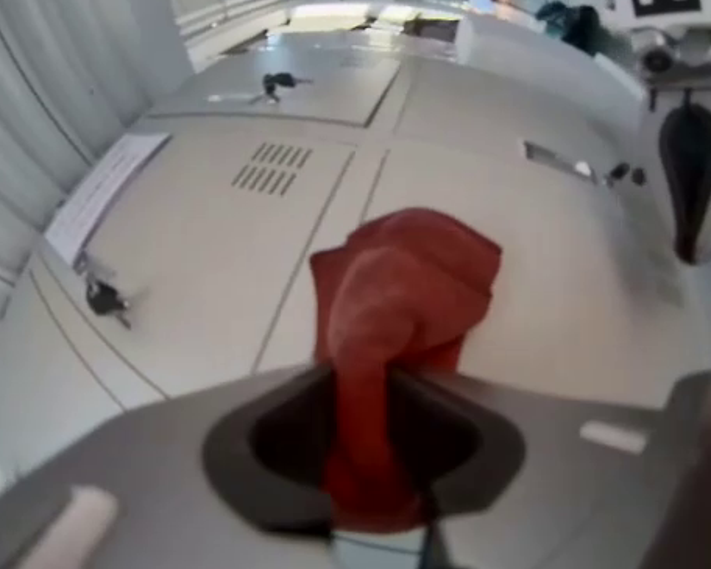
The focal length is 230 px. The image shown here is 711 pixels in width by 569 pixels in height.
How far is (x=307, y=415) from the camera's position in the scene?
80 millimetres

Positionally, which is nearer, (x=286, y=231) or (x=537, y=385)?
(x=537, y=385)

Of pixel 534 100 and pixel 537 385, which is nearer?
pixel 537 385

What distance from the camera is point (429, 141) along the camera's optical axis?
8.09 inches

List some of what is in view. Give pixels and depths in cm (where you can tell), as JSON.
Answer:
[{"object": "bunched red cloth", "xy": [406, 290], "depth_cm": 10.3}, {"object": "key", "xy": [105, 301]}]

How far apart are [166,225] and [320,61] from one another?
373 millimetres

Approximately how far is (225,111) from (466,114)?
1.052 feet

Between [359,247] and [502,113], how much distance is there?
1.013ft

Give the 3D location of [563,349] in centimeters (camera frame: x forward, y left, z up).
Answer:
(13.1, -14.1, -5.0)

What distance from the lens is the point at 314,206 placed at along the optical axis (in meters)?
0.177

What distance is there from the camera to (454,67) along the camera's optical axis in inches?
11.28

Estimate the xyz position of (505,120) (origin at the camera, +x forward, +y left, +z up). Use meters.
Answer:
(0.224, -0.197, 0.204)

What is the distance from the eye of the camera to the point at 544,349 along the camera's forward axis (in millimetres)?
132

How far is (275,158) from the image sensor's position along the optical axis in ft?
0.657

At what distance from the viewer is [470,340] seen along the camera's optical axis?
13.8 cm

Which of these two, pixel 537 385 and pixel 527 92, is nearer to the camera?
pixel 537 385

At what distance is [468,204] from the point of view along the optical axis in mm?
175

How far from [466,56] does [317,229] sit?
1.661 feet
